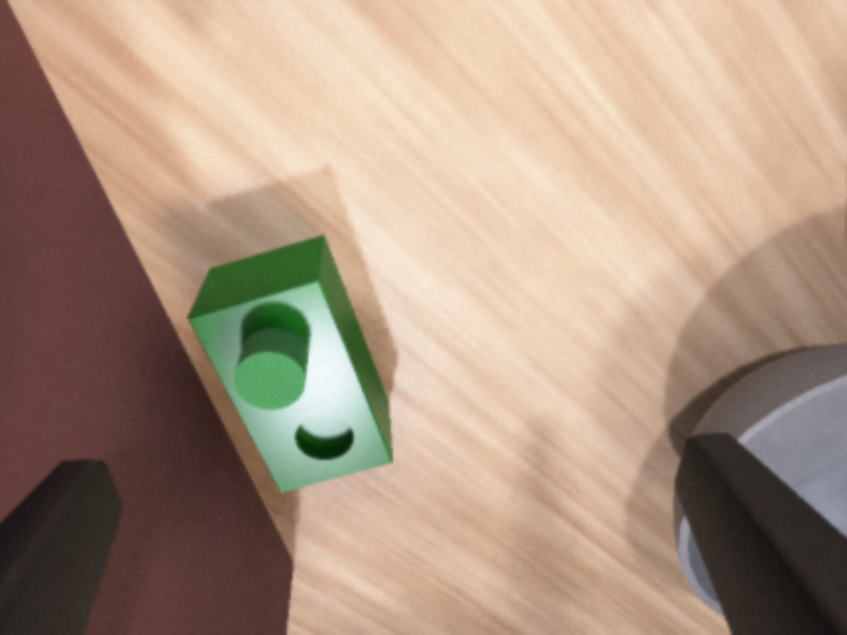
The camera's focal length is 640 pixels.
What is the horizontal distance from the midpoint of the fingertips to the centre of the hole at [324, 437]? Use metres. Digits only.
0.05

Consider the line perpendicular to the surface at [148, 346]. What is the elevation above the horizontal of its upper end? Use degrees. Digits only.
0

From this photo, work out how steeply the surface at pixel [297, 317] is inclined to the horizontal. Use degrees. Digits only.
0

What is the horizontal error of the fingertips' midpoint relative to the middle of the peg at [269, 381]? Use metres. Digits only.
0.04

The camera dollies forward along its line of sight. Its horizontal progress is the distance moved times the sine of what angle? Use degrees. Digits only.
31

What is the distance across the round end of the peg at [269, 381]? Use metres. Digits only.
0.02

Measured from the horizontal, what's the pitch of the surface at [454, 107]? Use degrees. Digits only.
0

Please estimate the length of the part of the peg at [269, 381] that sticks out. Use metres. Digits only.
0.01

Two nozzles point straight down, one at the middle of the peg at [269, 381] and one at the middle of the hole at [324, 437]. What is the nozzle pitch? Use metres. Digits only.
0.03

